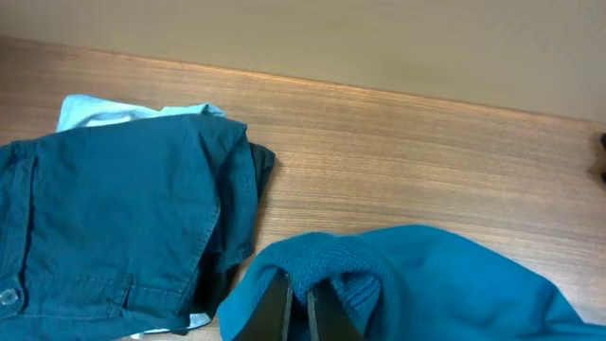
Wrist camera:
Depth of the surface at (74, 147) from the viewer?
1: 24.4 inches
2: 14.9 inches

2

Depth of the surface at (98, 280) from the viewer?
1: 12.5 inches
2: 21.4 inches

1

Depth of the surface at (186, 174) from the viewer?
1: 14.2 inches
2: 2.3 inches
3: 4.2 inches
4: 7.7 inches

1

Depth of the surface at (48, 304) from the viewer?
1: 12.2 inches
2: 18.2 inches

1

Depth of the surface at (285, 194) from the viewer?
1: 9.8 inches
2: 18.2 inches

2

